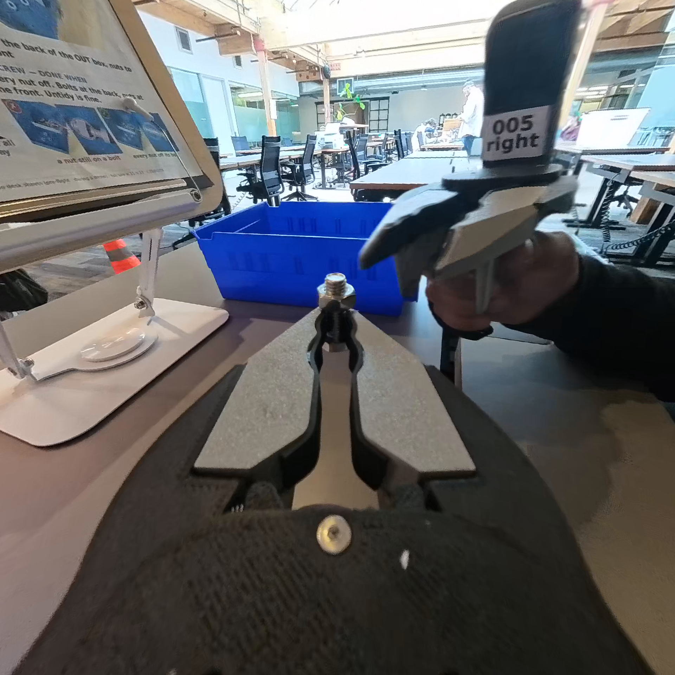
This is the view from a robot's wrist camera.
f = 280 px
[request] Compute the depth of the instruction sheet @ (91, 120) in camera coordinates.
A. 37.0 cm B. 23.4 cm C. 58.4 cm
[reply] B. 23.4 cm
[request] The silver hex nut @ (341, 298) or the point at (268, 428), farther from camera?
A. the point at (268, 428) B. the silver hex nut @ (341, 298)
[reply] B. the silver hex nut @ (341, 298)
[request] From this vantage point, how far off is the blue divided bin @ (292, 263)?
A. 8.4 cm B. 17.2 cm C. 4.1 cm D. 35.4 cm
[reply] D. 35.4 cm
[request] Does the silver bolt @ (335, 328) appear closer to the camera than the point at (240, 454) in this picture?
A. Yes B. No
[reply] B. No
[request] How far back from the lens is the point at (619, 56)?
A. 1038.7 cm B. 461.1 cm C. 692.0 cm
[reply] B. 461.1 cm
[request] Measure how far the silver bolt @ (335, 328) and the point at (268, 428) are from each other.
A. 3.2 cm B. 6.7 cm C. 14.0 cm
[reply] B. 6.7 cm
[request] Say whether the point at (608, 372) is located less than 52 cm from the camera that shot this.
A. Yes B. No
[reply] A. Yes
